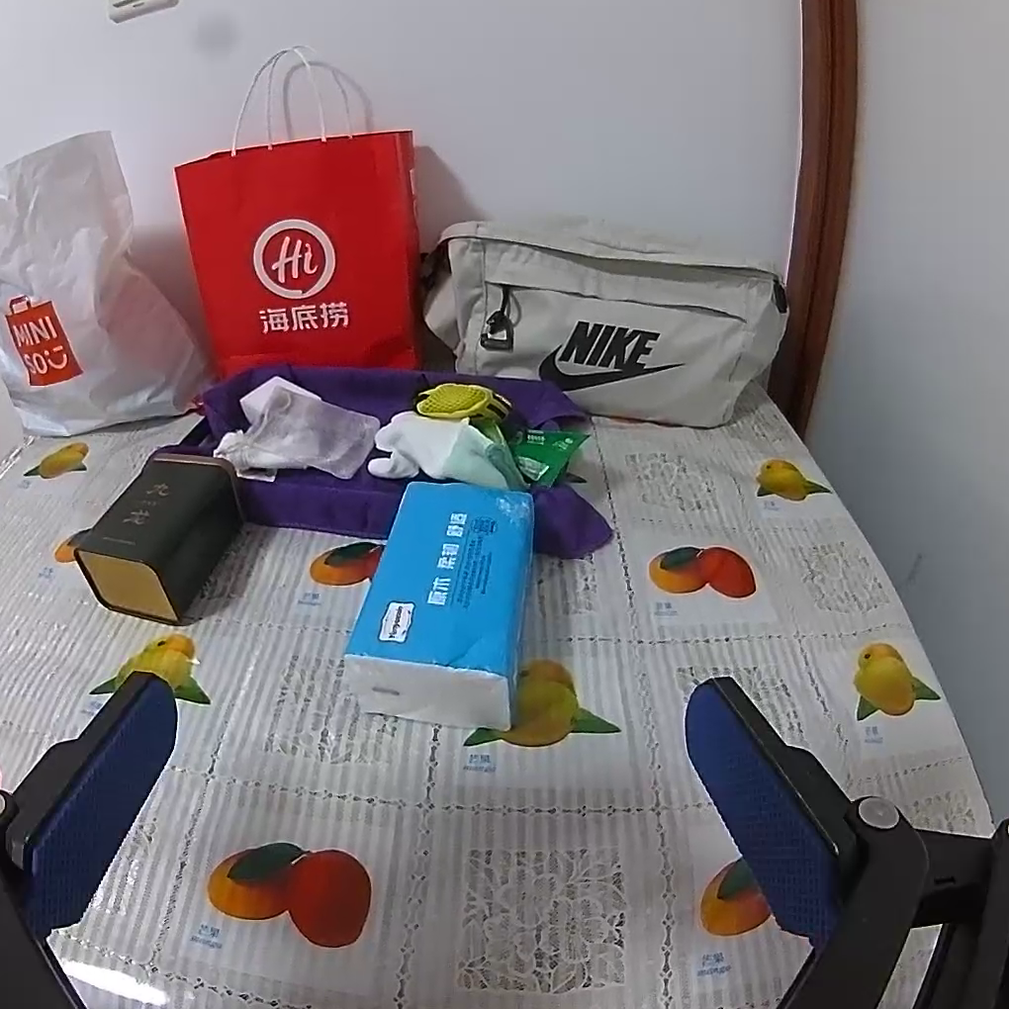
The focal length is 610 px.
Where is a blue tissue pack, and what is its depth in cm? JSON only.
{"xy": [432, 646], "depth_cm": 31.1}
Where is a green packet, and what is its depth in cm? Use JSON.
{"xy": [543, 454], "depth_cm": 47.1}
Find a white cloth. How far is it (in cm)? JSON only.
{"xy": [296, 432], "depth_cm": 53.8}
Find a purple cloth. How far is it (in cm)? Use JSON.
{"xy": [301, 499], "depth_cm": 46.4}
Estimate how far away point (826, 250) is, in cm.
59.9
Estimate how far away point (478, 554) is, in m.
0.36
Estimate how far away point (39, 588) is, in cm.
43.2
